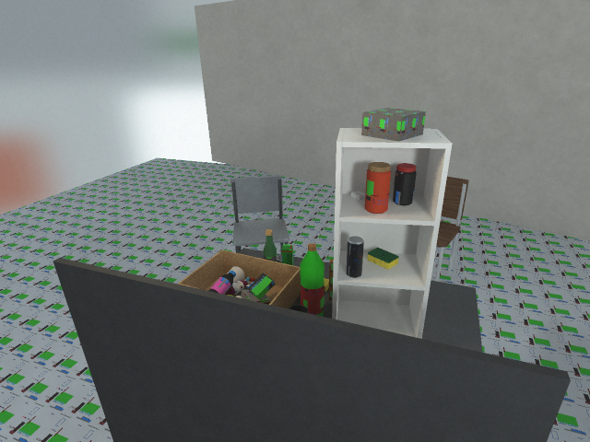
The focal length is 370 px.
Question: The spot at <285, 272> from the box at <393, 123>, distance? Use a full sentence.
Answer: The spot at <285, 272> and the box at <393, 123> are 3 feet apart.

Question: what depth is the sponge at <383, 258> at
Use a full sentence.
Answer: From where the picture was taken, the sponge at <383, 258> is about 4 feet away.

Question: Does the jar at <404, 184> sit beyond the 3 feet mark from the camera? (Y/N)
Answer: Y

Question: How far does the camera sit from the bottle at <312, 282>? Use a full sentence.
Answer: In camera coordinates, the bottle at <312, 282> has a depth of 4 feet.

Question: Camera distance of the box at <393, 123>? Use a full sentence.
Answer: Looking through the camera, the box at <393, 123> is about 3 feet away.

